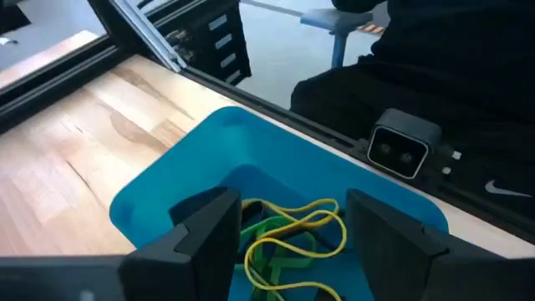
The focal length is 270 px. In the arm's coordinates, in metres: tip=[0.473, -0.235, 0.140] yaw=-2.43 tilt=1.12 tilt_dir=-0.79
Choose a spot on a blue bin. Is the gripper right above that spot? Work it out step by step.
Blue bin: at (238, 153)
Where the gripper would land: (309, 287)
Error right in the picture: about -0.055 m
Error up in the picture: about 0.121 m
Picture right, in the arm's axes = (cos(yaw), sin(yaw)) = (cos(-2.43), sin(-2.43)) = (-0.757, -0.653)
Picture up, in the arm's axes = (-sin(yaw), cos(yaw)) = (0.653, -0.757)
Move = error right * picture right + error up * picture up = -0.055 * (-0.757, -0.653) + 0.121 * (0.653, -0.757) = (0.121, -0.056) m
Target = tip + move = (0.473, -0.235) + (0.121, -0.056) = (0.594, -0.291) m
Length of the move = sqrt(0.121^2 + (-0.056)^2) = 0.133 m
Lined up (within 0.02 m)? 0.133 >= 0.02, so no
